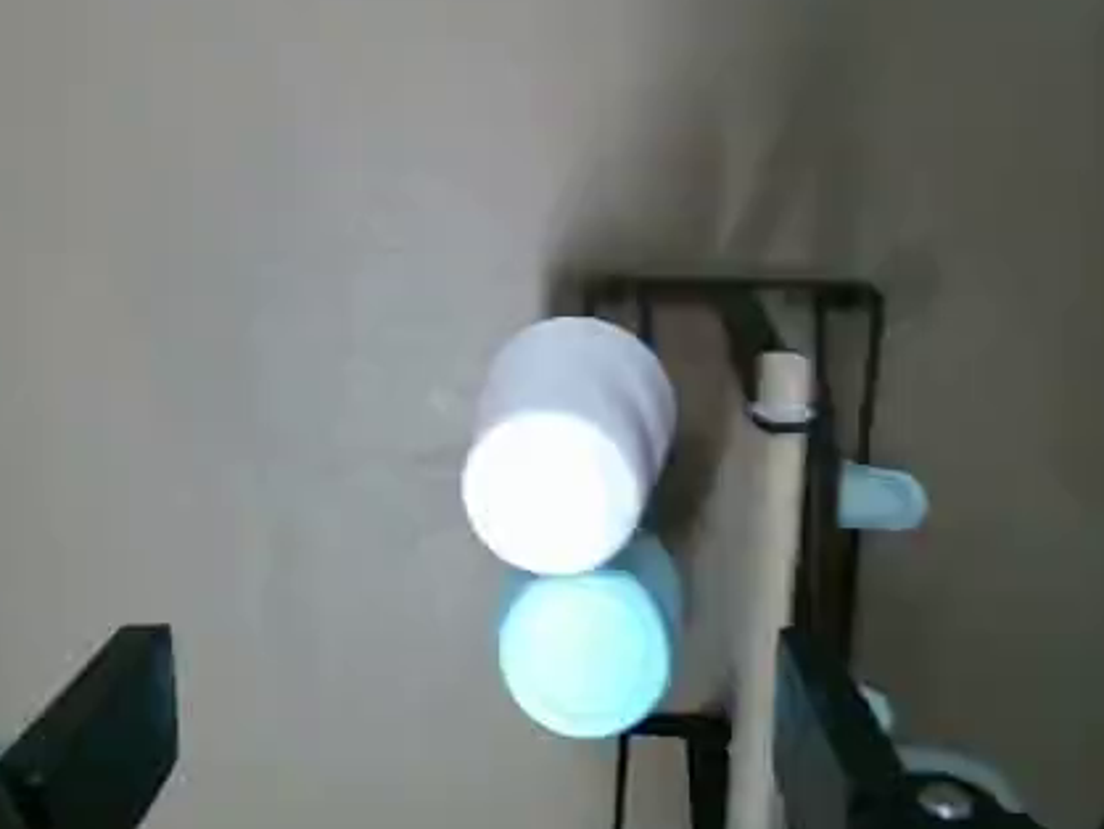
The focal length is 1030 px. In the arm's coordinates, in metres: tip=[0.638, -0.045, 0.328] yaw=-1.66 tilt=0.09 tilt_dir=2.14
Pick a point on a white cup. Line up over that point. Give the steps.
White cup: pixel (574, 407)
Spot straight below the gripper: (563, 350)
Error right in the picture: about 0.005 m
Error up in the picture: about -0.012 m
Picture right, in the arm's axes = (cos(yaw), sin(yaw)) = (cos(-1.66), sin(-1.66)) = (-0.089, -0.996)
Picture up, in the arm's axes = (-sin(yaw), cos(yaw)) = (0.996, -0.089)
Move = error right * picture right + error up * picture up = 0.005 * (-0.089, -0.996) + (-0.012) * (0.996, -0.089) = (-0.012, -0.004) m
Goal = tip + move = (0.638, -0.045) + (-0.012, -0.004) = (0.626, -0.049) m
Distance to move = sqrt((-0.012)^2 + (-0.004)^2) = 0.013 m
Already lined up (within 0.02 m)? 0.013 < 0.02, so yes
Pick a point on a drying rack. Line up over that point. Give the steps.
Drying rack: pixel (627, 297)
Spot straight below the gripper: (563, 350)
Error right in the picture: about 0.021 m
Error up in the picture: about -0.002 m
Picture right, in the arm's axes = (cos(yaw), sin(yaw)) = (cos(-1.66), sin(-1.66)) = (-0.089, -0.996)
Picture up, in the arm's axes = (-sin(yaw), cos(yaw)) = (0.996, -0.089)
Move = error right * picture right + error up * picture up = 0.021 * (-0.089, -0.996) + (-0.002) * (0.996, -0.089) = (-0.004, -0.021) m
Goal = tip + move = (0.638, -0.045) + (-0.004, -0.021) = (0.634, -0.066) m
Distance to move = sqrt((-0.004)^2 + (-0.021)^2) = 0.021 m
Already lined up (within 0.02 m)? 0.021 >= 0.02, so no
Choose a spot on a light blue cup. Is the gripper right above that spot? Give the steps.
Light blue cup: pixel (587, 640)
Spot straight below the gripper: (563, 350)
Error right in the picture: about 0.010 m
Error up in the picture: about -0.087 m
Picture right, in the arm's axes = (cos(yaw), sin(yaw)) = (cos(-1.66), sin(-1.66)) = (-0.089, -0.996)
Picture up, in the arm's axes = (-sin(yaw), cos(yaw)) = (0.996, -0.089)
Move = error right * picture right + error up * picture up = 0.010 * (-0.089, -0.996) + (-0.087) * (0.996, -0.089) = (-0.088, -0.002) m
Goal = tip + move = (0.638, -0.045) + (-0.088, -0.002) = (0.550, -0.047) m
Distance to move = sqrt((-0.088)^2 + (-0.002)^2) = 0.088 m
Lined up (within 0.02 m)? 0.088 >= 0.02, so no
